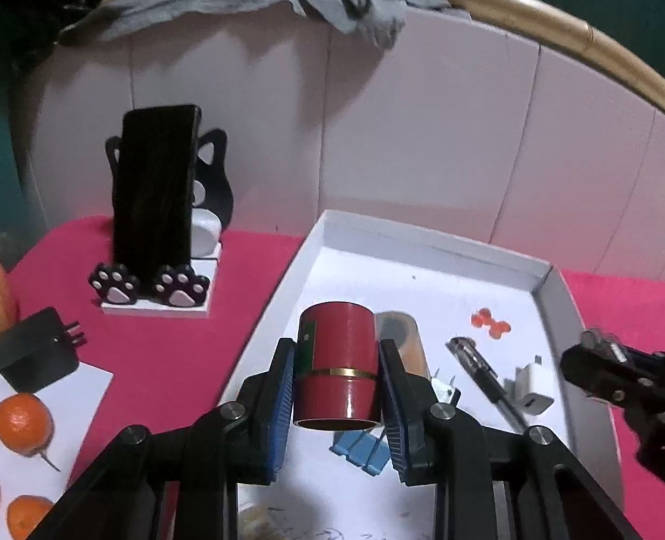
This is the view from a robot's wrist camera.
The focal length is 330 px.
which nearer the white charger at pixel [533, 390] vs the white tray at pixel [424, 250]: the white charger
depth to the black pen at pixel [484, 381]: 22.1 cm
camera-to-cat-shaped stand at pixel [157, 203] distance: 24.1 cm
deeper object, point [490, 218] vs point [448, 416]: point [490, 218]
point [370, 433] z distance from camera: 18.8 cm
